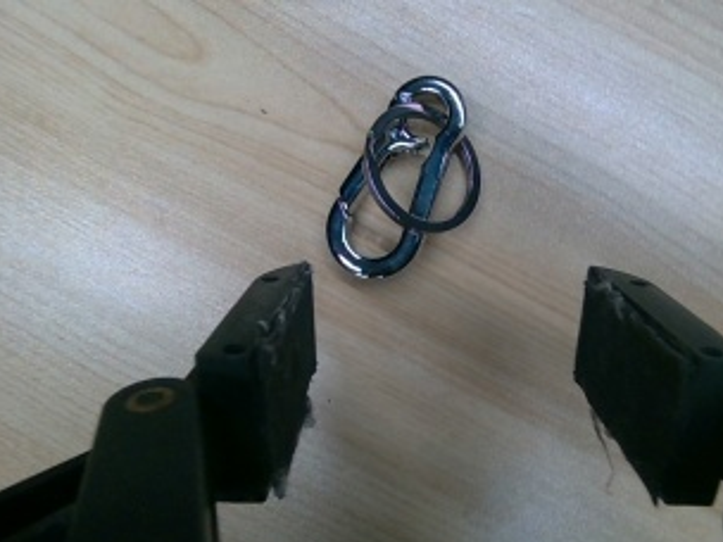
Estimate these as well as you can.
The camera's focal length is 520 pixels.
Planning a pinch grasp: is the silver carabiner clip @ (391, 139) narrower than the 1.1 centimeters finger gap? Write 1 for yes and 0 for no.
0

